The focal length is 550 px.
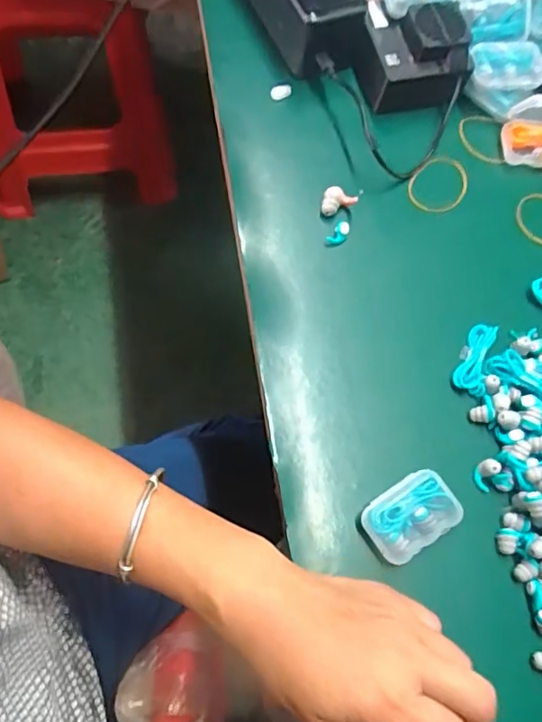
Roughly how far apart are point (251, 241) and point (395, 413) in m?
0.150

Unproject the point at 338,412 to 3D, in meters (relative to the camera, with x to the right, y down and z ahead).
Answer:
(0.041, 0.035, 0.350)

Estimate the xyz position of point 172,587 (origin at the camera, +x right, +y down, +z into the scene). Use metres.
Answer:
(-0.050, 0.115, 0.267)

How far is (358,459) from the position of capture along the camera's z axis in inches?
13.40

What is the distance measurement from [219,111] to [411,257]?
181 mm

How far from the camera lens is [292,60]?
0.446 metres

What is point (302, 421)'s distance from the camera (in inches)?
13.49

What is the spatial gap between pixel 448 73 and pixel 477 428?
266 millimetres

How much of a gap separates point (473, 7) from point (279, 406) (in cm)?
33.4

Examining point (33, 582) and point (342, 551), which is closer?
point (342, 551)

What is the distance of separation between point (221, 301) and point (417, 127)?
796 millimetres

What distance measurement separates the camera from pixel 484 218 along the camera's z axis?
16.79 inches

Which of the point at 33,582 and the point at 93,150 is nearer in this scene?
the point at 33,582

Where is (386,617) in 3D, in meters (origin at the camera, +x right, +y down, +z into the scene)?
(0.056, 0.127, 0.264)

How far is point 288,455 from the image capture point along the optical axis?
1.087 ft

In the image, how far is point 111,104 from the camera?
41.01 inches

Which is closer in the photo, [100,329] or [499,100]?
[499,100]

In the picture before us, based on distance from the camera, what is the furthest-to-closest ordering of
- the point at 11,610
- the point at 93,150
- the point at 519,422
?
the point at 93,150 > the point at 519,422 > the point at 11,610

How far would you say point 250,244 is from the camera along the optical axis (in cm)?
38.2

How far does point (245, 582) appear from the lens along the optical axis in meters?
0.267

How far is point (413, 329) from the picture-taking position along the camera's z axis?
1.257 ft

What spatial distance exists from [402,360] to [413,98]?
20.8 cm

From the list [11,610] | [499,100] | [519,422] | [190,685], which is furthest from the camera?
[190,685]
